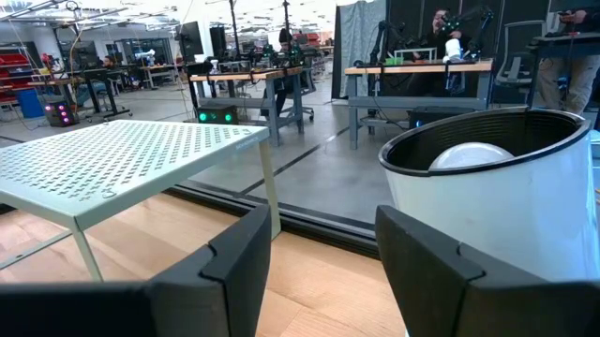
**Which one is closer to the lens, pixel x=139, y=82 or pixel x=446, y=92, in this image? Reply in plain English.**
Pixel x=446, y=92 is nearer.

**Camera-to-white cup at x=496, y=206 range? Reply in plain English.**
0.14 metres, roughly.

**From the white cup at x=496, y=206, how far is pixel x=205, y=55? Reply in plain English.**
3.91 metres

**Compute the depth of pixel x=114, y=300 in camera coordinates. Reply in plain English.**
Around 0.03 metres.

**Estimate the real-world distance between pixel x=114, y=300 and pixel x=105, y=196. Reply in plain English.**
~0.22 metres

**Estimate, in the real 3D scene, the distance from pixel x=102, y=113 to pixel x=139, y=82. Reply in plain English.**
Around 0.76 metres.

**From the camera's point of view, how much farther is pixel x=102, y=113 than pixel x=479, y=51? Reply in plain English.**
Pixel x=102, y=113 sits 1.50 metres further back.

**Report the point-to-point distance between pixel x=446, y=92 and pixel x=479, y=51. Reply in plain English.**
Roughly 0.41 metres.

